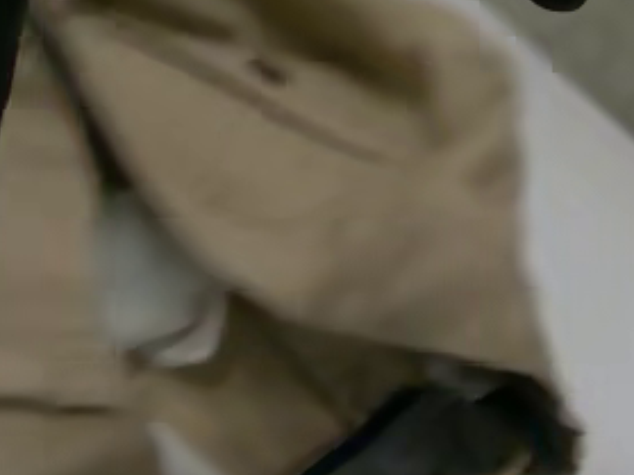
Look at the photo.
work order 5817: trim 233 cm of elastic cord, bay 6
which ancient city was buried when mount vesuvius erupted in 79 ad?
pompeii was buried by the eruption, along with nearby towns like herculaneum.
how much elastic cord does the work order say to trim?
it says to trim 233 cm of elastic cord.
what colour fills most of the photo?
tan or khaki
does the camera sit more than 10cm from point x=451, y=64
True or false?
True
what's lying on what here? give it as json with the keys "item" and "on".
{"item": "crumpled cloth", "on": "flat surface"}
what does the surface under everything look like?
it looks like a plain white surface, like a tabletop.
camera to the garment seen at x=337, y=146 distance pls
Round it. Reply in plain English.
Seen from the camera, the garment seen at x=337, y=146 lies at a depth of 31cm.
